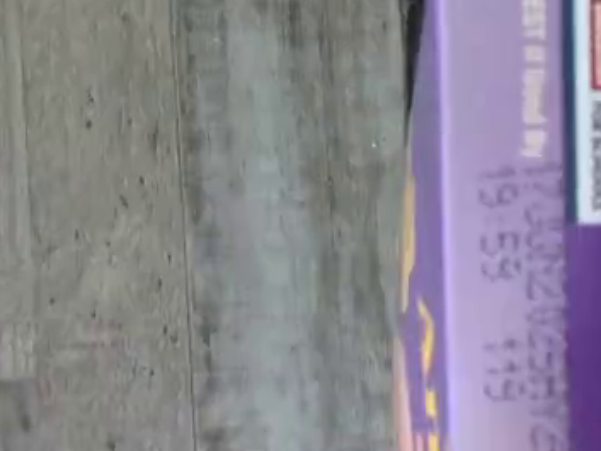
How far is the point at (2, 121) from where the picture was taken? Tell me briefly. Looks like 38.9 cm.
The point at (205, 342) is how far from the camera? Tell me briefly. Estimated at 37.9 cm.
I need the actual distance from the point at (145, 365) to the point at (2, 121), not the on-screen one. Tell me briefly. It comes to 10.4 cm.
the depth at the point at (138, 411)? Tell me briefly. It's about 37.8 cm away.
